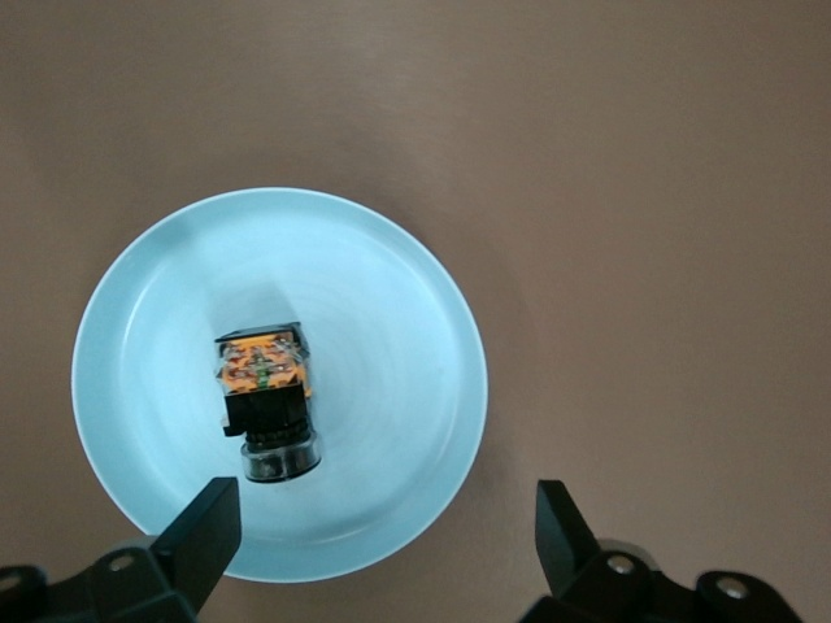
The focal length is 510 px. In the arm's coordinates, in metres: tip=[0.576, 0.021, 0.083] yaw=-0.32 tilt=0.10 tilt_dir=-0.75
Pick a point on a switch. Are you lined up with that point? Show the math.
Switch: at (270, 404)
Spot straight below the gripper: (382, 419)
Gap right in the image ≈ -0.048 m
Gap up in the image ≈ 0.018 m
Image right, in the arm's axes = (cos(yaw), sin(yaw)) = (cos(-0.32), sin(-0.32)) = (0.949, -0.315)
Image up, in the arm's axes = (-sin(yaw), cos(yaw)) = (0.315, 0.949)
Move = gap right · image right + gap up · image up = -0.048 · (0.949, -0.315) + 0.018 · (0.315, 0.949) = (-0.040, 0.032) m
New position = tip + move = (0.576, 0.021) + (-0.040, 0.032) = (0.536, 0.053) m
Distance to move = √((-0.040)² + 0.032²) = 0.051 m
Lined up (within 0.02 m)? 0.051 ≥ 0.02, so no
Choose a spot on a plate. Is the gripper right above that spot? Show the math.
Plate: at (391, 299)
Spot straight below the gripper: (382, 419)
Gap right in the image ≈ 0.005 m
Gap up in the image ≈ 0.060 m
Image right, in the arm's axes = (cos(yaw), sin(yaw)) = (cos(-0.32), sin(-0.32)) = (0.949, -0.315)
Image up, in the arm's axes = (-sin(yaw), cos(yaw)) = (0.315, 0.949)
Move = gap right · image right + gap up · image up = 0.005 · (0.949, -0.315) + 0.060 · (0.315, 0.949) = (0.024, 0.055) m
New position = tip + move = (0.576, 0.021) + (0.024, 0.055) = (0.600, 0.076) m
Distance to move = √(0.024² + 0.055²) = 0.060 m
Lined up (within 0.02 m)? 0.060 ≥ 0.02, so no
